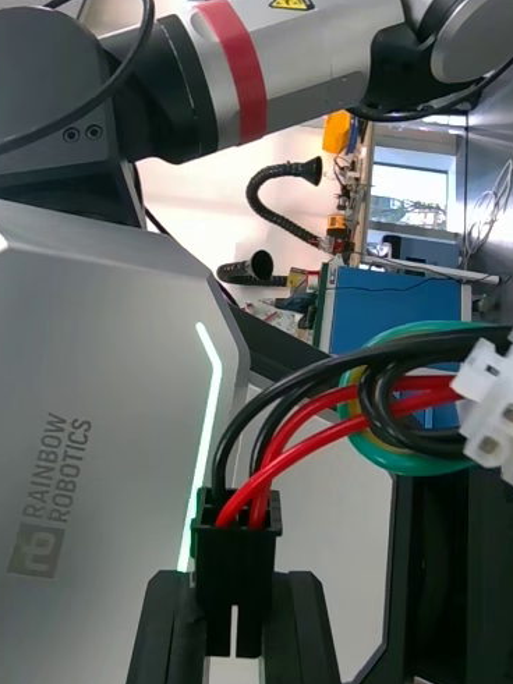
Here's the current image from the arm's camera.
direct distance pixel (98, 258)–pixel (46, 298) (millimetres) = 28
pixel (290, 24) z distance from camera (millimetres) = 320
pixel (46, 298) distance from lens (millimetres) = 214
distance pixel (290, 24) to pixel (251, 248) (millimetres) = 3152
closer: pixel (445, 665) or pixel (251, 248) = pixel (445, 665)
